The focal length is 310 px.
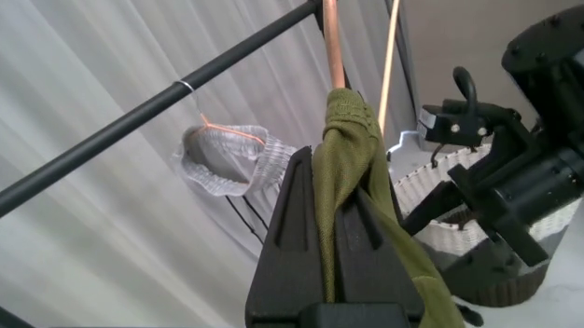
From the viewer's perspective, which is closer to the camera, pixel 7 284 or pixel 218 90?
pixel 7 284

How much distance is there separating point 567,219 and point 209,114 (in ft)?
3.814

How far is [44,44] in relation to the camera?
818 millimetres

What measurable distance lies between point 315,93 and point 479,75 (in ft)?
2.436

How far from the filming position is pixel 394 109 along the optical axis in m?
1.831

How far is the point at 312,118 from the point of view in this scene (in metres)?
1.485

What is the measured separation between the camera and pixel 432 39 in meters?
1.400

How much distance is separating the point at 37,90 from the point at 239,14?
0.716 m

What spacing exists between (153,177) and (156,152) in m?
0.089

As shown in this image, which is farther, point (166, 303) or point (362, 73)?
point (362, 73)

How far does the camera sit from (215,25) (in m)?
1.120

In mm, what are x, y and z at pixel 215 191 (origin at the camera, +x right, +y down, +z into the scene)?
(-137, 50, 544)

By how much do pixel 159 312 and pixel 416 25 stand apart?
1.640 m

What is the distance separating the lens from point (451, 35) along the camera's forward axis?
134.1 centimetres

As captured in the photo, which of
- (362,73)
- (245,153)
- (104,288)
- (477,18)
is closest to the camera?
(245,153)

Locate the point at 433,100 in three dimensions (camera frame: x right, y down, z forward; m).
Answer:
(0.736, -0.333, 1.582)

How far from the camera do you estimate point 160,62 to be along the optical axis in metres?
1.015

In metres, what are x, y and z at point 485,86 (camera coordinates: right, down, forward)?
(0.881, -0.355, 1.379)

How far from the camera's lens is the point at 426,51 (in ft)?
4.740

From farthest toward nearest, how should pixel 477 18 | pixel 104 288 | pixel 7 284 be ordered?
pixel 477 18, pixel 104 288, pixel 7 284

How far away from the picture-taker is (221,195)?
0.539 metres

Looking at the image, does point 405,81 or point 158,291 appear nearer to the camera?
point 158,291

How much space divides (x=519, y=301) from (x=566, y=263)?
0.237m
